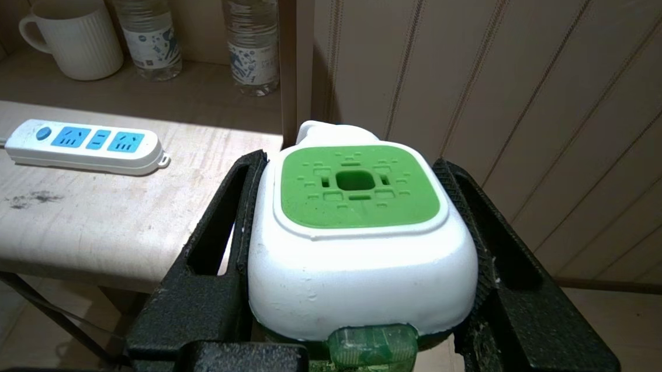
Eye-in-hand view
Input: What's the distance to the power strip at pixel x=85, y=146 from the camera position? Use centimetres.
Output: 39.0
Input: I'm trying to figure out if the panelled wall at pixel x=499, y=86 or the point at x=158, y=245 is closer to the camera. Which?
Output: point at x=158, y=245
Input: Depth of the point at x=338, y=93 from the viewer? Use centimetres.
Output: 62.7
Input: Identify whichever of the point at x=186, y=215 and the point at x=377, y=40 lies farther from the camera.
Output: point at x=377, y=40
